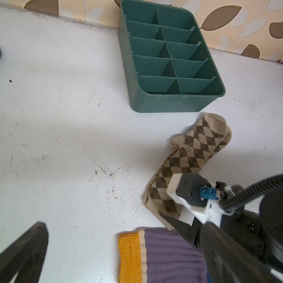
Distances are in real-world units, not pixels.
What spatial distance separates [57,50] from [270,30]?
2.443 ft

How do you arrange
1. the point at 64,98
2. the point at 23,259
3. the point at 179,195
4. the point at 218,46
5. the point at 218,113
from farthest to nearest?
the point at 218,46 > the point at 218,113 > the point at 64,98 > the point at 179,195 > the point at 23,259

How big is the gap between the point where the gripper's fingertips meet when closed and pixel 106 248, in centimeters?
23.4

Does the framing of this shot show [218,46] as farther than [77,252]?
Yes

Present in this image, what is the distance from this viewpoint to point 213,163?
1.409 ft

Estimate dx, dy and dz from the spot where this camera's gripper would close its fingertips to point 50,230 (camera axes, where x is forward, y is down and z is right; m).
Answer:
(0.167, 0.094, -0.149)

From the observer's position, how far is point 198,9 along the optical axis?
529 millimetres

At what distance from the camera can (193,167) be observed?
0.395 meters

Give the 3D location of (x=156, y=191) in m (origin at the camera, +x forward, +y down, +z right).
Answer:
(0.346, 0.100, 0.029)

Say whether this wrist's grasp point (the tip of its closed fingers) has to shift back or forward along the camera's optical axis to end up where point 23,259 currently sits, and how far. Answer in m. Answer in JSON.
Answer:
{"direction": "back", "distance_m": 0.026}

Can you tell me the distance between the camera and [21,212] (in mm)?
255

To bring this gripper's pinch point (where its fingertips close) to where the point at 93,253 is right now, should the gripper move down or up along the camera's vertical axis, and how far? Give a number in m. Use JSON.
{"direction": "down", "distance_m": 0.134}

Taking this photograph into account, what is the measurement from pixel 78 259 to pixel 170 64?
0.459 metres

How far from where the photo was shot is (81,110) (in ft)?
1.183

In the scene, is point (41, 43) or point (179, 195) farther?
point (41, 43)

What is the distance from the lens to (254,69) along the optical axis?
0.660 m

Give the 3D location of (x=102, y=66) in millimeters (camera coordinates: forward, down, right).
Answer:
(429, -194, -109)

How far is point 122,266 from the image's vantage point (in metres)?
0.269

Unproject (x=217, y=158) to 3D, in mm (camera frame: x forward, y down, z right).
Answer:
(438, 43, 196)

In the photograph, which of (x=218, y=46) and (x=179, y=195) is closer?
(x=179, y=195)

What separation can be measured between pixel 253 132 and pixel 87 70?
0.520m

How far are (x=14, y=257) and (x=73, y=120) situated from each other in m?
0.314

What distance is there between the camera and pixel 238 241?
0.220 metres

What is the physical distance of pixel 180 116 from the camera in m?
0.454

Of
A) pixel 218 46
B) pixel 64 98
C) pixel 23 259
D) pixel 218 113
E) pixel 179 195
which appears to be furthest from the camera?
pixel 218 46

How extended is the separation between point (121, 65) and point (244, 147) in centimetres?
41.7

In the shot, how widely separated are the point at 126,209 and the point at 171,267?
0.411ft
